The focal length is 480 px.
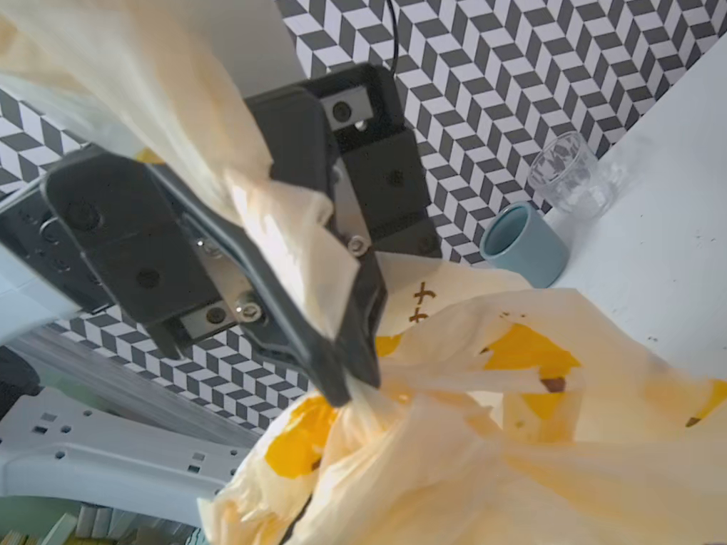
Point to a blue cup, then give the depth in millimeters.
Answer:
(524, 242), 502 millimeters

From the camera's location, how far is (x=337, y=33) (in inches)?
22.27

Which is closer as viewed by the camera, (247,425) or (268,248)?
(268,248)

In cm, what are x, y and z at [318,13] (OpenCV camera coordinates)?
(-4.4, -26.8, 55.6)

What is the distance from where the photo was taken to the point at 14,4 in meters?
0.097

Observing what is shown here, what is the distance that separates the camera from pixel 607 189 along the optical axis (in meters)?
0.510

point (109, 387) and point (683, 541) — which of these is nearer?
point (683, 541)

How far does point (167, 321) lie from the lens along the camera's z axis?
0.542ft

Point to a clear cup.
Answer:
(568, 182)

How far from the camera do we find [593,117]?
61.9 cm

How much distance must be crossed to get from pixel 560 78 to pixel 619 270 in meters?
0.279

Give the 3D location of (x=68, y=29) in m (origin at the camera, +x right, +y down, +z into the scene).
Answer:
(-0.051, -0.040, 0.095)

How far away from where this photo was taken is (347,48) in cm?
57.3

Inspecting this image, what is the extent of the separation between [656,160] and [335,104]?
470 millimetres

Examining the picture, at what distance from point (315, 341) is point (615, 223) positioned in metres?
0.487

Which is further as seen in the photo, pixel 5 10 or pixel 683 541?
pixel 683 541

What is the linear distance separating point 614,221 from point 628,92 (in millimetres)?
223

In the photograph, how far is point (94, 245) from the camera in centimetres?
14.8

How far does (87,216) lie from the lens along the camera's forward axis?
0.481ft
